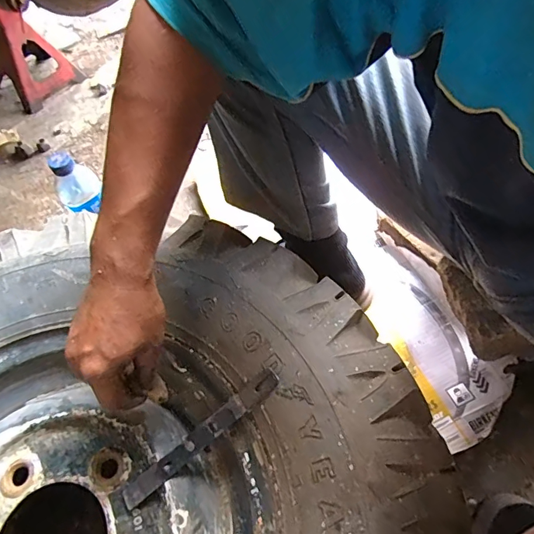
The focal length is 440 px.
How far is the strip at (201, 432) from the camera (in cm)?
44.4
